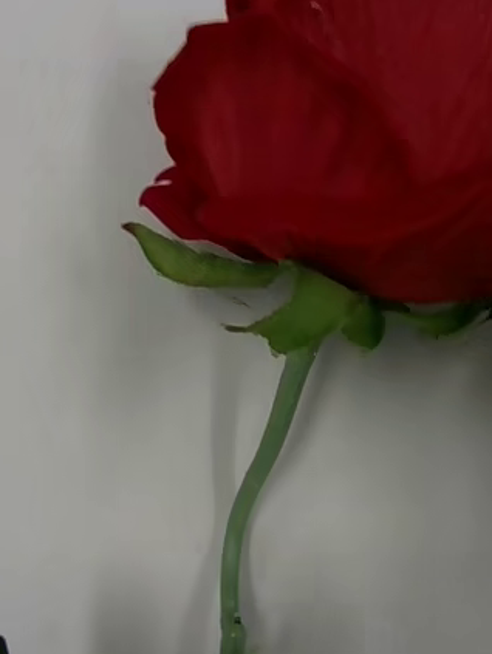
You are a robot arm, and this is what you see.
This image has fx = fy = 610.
From the viewpoint of this photo, the surface at (446, 368) is 15 cm away.
distance from the surface at (426, 481) to the surface at (449, 333) is roughly 4 cm
The camera's distance to the surface at (166, 631) comes out to 14 cm.
The camera's distance to the surface at (449, 333) comes out to 15 cm.
The distance between the lens and the surface at (426, 481) is 15 cm.
The distance from the camera to the surface at (433, 429) is 15 cm.
